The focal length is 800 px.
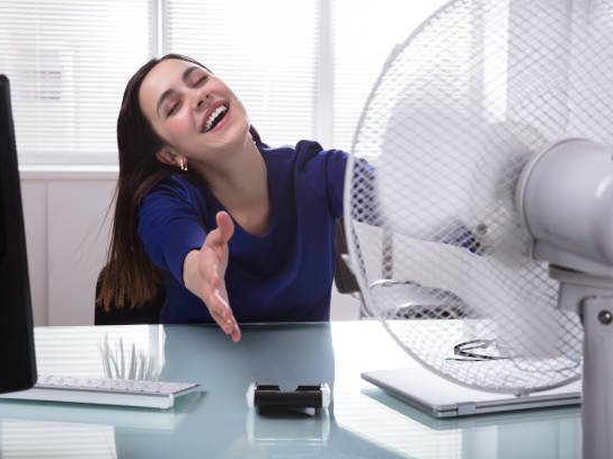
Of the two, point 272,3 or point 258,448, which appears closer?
point 258,448

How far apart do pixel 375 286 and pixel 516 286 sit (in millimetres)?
140

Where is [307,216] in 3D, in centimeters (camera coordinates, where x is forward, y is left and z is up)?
(193, 0, 3)

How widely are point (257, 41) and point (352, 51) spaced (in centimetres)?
45

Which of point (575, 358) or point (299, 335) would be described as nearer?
point (575, 358)

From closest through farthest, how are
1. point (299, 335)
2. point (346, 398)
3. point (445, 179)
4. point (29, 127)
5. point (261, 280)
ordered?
point (445, 179), point (346, 398), point (299, 335), point (261, 280), point (29, 127)

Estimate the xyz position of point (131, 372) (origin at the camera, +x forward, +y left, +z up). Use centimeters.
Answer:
(115, 25, -21)

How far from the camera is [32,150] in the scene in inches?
141

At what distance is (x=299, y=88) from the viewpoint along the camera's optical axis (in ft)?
12.4

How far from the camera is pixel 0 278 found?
714 mm

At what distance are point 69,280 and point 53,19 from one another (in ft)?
3.85

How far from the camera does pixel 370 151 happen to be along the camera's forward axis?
786 millimetres

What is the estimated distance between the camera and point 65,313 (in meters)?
3.43

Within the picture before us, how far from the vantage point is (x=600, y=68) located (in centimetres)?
79

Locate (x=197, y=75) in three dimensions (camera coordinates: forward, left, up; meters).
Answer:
(1.94, 0.27, 0.38)

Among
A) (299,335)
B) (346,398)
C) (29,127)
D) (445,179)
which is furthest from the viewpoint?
(29,127)

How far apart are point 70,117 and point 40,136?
16 cm

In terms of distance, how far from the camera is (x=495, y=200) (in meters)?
0.77

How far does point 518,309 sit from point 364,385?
35cm

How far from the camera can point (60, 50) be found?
11.7 ft

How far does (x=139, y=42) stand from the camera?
142 inches

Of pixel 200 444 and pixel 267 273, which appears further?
pixel 267 273

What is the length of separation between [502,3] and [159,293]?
1.40 metres
